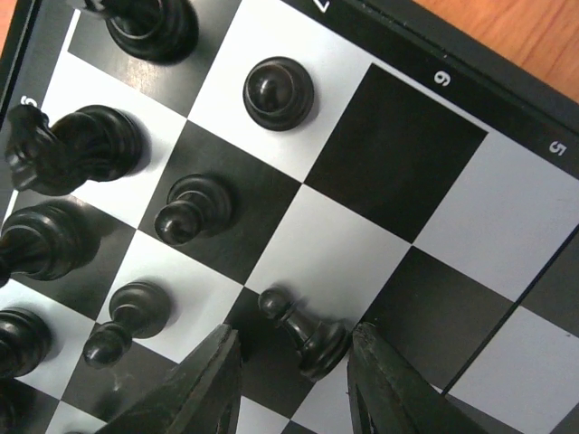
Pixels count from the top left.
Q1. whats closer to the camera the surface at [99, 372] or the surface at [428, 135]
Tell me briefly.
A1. That would be the surface at [428, 135].

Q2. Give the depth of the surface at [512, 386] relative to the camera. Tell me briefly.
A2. It's 9.7 centimetres away.

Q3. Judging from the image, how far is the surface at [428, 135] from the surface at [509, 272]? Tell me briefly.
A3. About 4.1 centimetres.

